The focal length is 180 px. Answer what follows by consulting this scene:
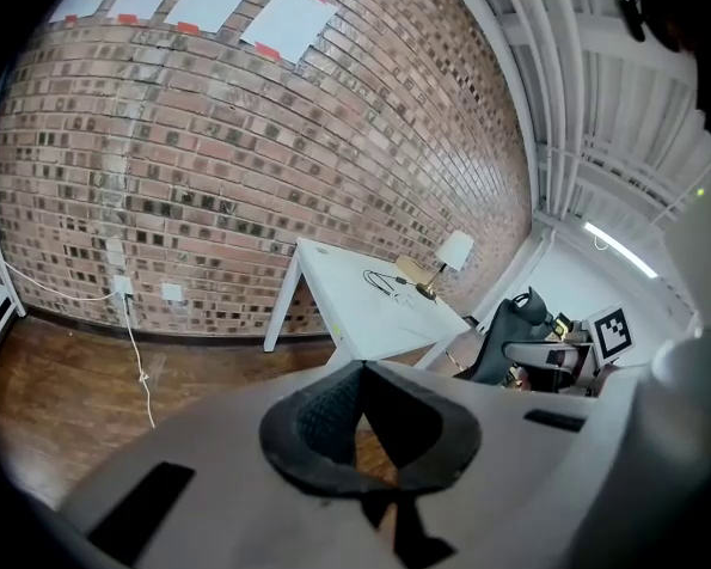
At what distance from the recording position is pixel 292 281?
0.820m

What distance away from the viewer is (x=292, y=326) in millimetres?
1088

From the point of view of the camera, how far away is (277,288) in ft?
2.875

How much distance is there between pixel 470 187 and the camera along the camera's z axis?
1082mm

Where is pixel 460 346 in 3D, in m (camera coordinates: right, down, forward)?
(1.579, 0.948, 2.427)

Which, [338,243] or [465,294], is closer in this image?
[338,243]

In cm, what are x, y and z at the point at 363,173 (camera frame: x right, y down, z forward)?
(3.5, -48.6, 71.0)

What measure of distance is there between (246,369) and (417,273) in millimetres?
1139

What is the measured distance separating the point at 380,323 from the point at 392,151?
747 mm

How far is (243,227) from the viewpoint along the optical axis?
61.9cm

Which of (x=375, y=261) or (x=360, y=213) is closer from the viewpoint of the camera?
(x=360, y=213)

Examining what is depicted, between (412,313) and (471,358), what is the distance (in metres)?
2.399

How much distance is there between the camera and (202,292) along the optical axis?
26.75 inches

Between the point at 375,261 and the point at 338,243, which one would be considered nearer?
the point at 338,243

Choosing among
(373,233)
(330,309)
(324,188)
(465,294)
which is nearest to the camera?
(330,309)

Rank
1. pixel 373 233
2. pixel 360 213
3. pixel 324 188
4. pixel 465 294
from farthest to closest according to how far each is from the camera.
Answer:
pixel 465 294 > pixel 373 233 > pixel 360 213 > pixel 324 188

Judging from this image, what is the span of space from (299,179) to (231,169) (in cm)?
25.0

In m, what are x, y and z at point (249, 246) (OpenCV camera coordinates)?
(-0.442, -0.152, 0.677)

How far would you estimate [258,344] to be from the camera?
1.028 m

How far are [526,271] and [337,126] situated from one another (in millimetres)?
4034

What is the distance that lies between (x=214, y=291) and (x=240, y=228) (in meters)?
0.329

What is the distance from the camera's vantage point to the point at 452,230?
4.249 ft

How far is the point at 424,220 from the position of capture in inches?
42.30
